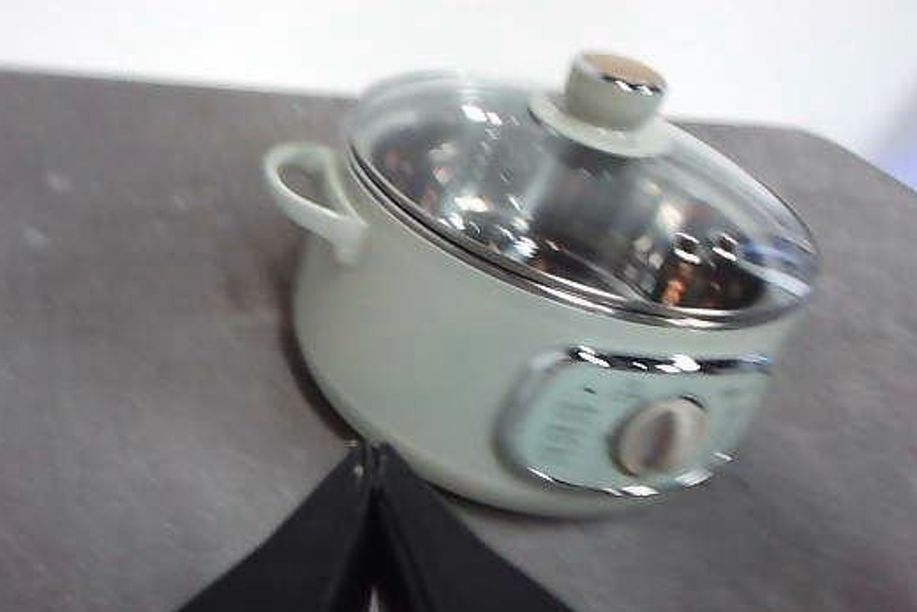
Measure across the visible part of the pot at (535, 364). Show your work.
True size: about 24.3 cm
Edges: (516, 85), (596, 514)
Size in pixels = sqrt((596 - 516)^2 + (514 - 85)^2) = 436 px
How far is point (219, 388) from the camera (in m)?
0.421
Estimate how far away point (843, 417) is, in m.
0.536
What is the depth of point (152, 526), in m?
0.344
